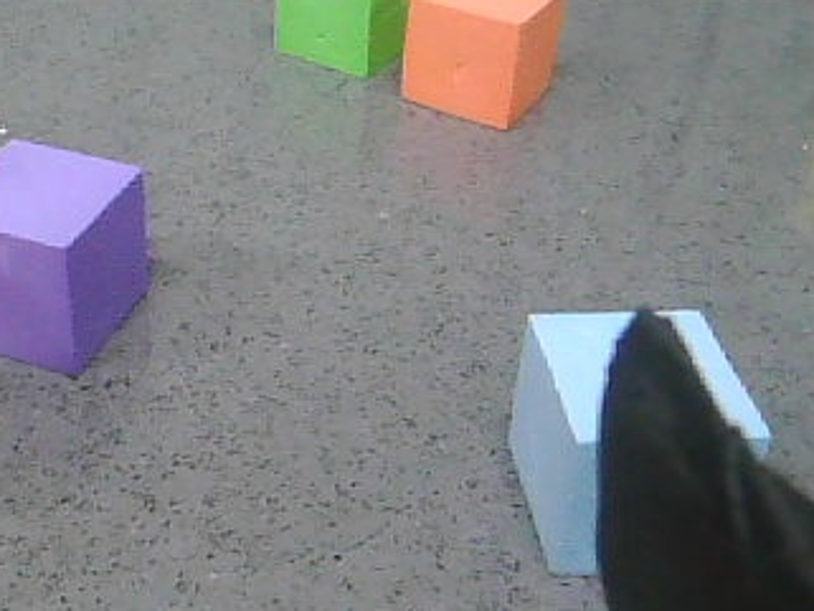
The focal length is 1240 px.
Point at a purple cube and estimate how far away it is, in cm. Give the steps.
Location: (36, 239)
Opposite edges: (11, 356), (61, 149)
Span in the image = sqrt((61 - 11)^2 + (356 - 149)^2) = 213 px
Actual span ≈ 8.2 cm
Distance from the camera = focal length * actual span / span in the image = 1240 * 8.2 / 213 = 47.7 cm
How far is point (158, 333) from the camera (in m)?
0.494
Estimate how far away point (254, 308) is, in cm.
50.9
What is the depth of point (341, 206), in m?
0.574
